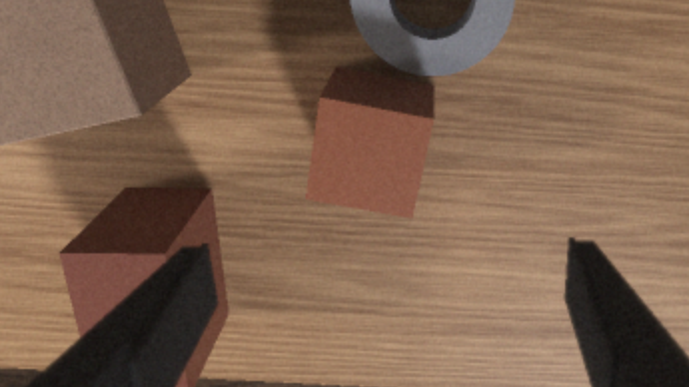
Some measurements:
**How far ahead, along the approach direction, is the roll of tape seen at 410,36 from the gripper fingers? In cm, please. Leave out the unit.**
13.9

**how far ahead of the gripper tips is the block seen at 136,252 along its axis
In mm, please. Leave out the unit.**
104

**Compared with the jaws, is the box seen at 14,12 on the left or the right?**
left

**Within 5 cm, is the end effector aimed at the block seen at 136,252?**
No

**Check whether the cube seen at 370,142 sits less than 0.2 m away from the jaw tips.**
Yes

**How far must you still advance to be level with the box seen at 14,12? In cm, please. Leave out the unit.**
10.6

